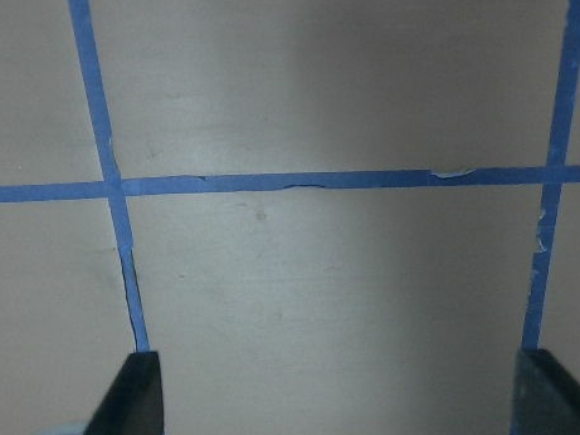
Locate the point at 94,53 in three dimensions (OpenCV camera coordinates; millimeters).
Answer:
(-99, -84, 301)

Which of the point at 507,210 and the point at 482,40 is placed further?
the point at 507,210

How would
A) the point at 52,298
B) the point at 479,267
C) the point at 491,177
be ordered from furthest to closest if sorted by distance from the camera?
the point at 52,298 > the point at 479,267 > the point at 491,177

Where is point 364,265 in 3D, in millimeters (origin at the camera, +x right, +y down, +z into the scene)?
(43, 28, 339)

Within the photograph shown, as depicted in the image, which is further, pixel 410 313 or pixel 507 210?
pixel 410 313

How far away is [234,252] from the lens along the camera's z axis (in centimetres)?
34.1

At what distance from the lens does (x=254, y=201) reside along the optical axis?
0.328 metres

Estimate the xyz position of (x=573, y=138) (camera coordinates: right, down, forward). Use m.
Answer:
(0.146, -0.041, 0.303)

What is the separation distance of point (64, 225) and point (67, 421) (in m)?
0.149

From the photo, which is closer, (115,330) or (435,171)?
(435,171)

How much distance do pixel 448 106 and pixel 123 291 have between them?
8.46 inches

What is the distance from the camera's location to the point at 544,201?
31.8 cm

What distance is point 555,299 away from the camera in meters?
0.341

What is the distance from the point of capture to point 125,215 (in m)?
0.336

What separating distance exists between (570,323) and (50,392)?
33.2 cm

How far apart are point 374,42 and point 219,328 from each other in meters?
0.191

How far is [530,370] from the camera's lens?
0.134 m

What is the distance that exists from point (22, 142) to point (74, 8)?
8.0cm

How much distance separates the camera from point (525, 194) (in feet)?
1.039

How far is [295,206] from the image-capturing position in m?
0.327

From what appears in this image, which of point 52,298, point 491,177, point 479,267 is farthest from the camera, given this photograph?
point 52,298

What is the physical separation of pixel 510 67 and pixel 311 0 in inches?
4.07

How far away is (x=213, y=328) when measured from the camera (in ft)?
1.189
